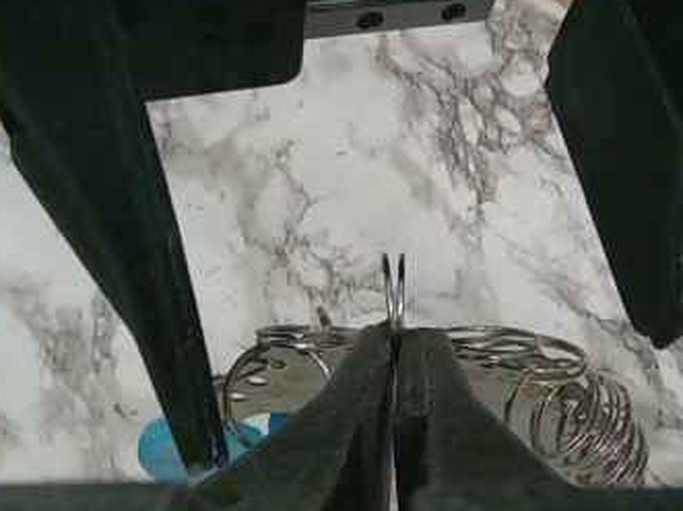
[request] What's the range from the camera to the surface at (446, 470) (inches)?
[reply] Around 3.2 inches.
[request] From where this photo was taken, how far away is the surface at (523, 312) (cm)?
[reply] About 39.4 centimetres from the camera.
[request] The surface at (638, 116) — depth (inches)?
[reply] 6.0 inches, roughly.
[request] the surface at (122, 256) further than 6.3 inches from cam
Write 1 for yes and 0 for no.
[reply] 0
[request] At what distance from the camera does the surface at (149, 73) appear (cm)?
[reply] Approximately 16.5 centimetres.
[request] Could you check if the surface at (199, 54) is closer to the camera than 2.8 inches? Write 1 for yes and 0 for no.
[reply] 0
